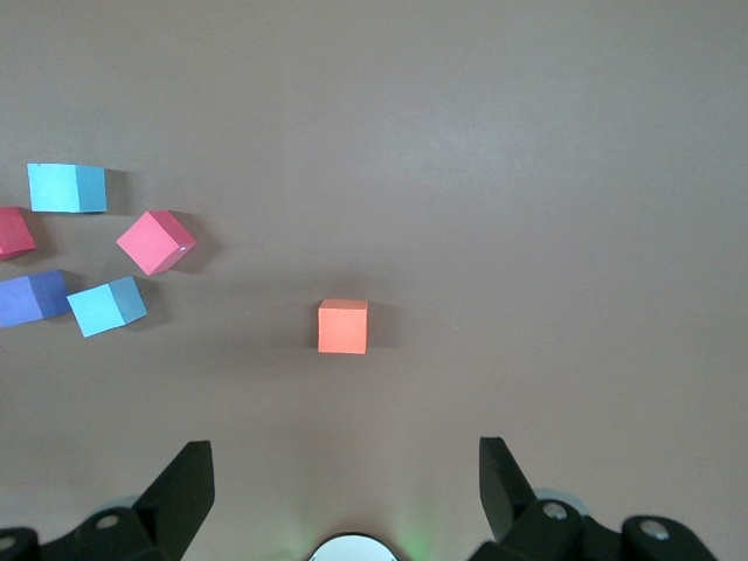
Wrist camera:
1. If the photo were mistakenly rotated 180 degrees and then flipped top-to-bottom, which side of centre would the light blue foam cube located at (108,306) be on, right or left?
right
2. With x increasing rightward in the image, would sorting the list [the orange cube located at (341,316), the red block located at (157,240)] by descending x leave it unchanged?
yes
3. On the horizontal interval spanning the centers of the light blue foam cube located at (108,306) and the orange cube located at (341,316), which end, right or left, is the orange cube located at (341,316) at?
right
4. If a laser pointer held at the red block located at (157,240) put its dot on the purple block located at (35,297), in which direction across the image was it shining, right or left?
left
